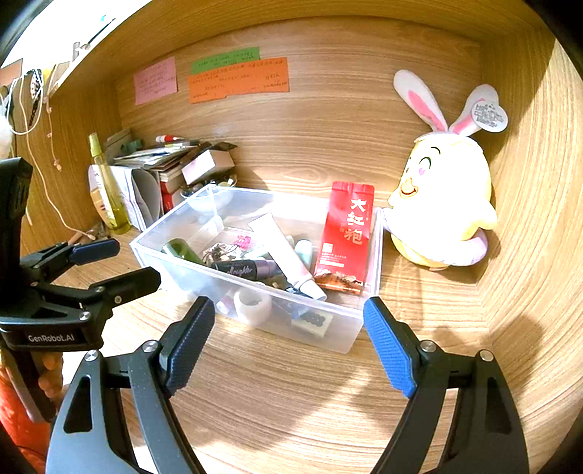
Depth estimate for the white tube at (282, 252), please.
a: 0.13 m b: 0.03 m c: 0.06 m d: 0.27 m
d: 0.27 m

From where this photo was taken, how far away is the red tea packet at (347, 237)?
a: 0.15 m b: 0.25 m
b: 0.25 m

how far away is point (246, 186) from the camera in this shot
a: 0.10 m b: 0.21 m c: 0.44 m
c: 0.44 m

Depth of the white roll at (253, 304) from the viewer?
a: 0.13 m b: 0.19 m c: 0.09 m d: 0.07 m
b: 0.19 m

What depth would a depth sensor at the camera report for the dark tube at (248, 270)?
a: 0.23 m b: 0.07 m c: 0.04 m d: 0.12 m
a: 0.23 m

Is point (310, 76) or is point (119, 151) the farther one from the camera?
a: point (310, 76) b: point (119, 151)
b: point (119, 151)

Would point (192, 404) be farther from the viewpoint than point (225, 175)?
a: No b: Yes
a: No

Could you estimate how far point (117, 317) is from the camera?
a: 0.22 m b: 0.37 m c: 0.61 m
a: 0.22 m

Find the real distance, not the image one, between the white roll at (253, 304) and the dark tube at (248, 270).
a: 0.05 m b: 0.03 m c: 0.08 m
a: 0.05 m

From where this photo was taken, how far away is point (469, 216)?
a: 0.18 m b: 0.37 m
a: 0.18 m

